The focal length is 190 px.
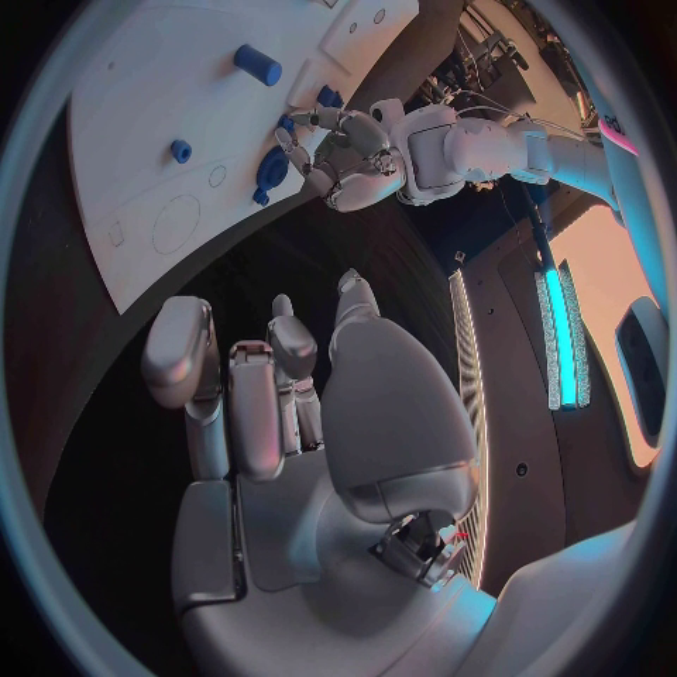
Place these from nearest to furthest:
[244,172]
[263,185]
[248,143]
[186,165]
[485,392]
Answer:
[186,165]
[248,143]
[244,172]
[263,185]
[485,392]

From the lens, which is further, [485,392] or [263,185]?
[485,392]

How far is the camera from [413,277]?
1.80m

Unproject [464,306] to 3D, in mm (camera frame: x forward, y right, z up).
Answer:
(2448, 1979, 381)

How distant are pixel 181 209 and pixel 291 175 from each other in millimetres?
225

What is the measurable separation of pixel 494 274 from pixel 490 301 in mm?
421

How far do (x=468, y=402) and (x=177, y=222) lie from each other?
236.5cm

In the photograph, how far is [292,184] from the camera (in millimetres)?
336

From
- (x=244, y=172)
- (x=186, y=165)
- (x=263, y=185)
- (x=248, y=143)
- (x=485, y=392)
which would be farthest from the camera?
(x=485, y=392)

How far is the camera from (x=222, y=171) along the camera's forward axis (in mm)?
160

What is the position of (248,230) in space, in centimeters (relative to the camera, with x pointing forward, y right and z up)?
(34.0, -17.1, 17.5)

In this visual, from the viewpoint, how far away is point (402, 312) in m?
1.41

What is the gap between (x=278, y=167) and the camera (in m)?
0.23

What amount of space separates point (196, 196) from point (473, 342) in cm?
276.4

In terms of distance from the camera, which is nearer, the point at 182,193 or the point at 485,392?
the point at 182,193

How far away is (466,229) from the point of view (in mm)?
2431

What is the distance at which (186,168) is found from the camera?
0.12m

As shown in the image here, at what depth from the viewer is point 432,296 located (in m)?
2.03

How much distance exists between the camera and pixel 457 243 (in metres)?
2.61

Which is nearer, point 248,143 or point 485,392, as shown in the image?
point 248,143

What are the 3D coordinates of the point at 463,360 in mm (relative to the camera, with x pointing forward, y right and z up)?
(2059, 1635, -222)

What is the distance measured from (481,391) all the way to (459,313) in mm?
1103

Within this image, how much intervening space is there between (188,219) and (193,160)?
0.207 feet
